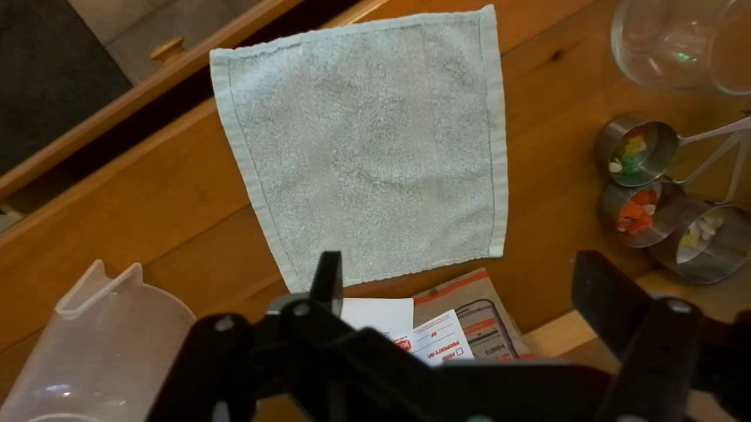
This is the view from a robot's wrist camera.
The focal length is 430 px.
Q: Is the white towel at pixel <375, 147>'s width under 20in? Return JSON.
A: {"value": true}
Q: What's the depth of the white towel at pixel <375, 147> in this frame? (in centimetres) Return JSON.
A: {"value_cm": 37.2}
